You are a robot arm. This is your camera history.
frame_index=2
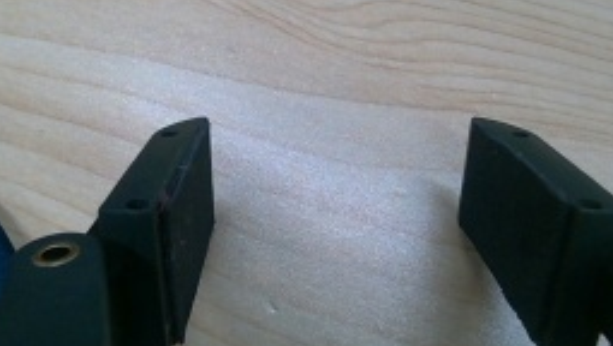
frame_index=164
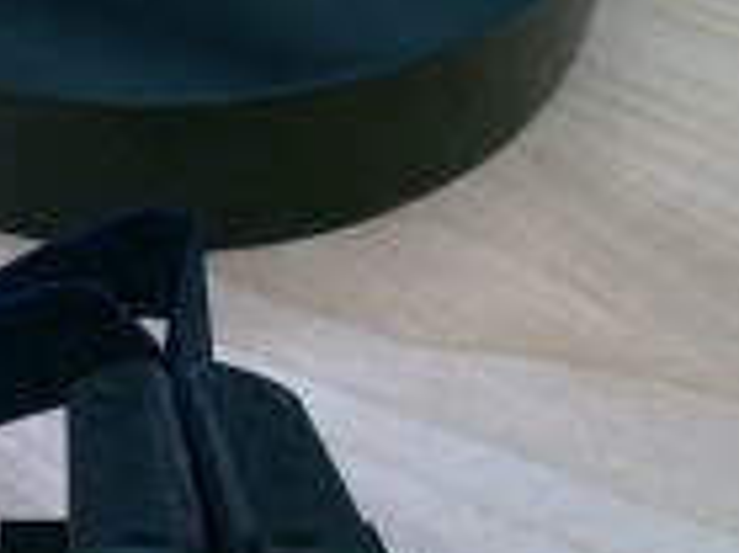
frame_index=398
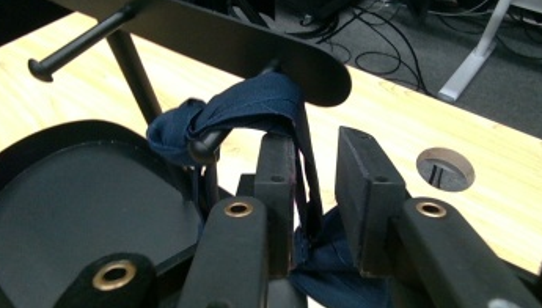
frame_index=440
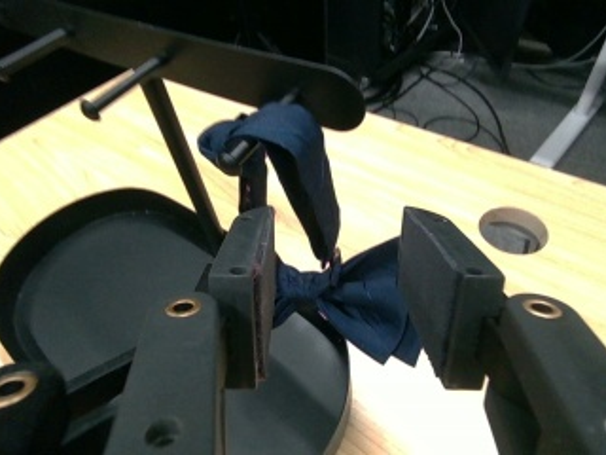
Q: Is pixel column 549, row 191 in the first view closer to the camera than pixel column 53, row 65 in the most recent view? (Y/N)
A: Y
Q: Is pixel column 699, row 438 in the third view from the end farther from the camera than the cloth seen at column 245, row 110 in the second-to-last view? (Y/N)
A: Y
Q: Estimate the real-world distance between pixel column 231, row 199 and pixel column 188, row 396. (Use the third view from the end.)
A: 6.7 cm
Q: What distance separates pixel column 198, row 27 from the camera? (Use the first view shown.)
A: 13.1 cm
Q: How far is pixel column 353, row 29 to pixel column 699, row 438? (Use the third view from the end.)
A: 9.2 cm
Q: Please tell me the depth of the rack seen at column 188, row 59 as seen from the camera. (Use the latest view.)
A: 16.3 cm
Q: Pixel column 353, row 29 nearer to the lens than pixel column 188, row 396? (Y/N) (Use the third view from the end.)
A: N
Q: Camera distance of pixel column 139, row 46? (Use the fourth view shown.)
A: 17.6 cm
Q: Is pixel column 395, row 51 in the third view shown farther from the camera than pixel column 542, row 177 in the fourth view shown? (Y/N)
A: Y
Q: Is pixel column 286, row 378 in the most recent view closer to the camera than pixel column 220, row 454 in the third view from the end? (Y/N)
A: N
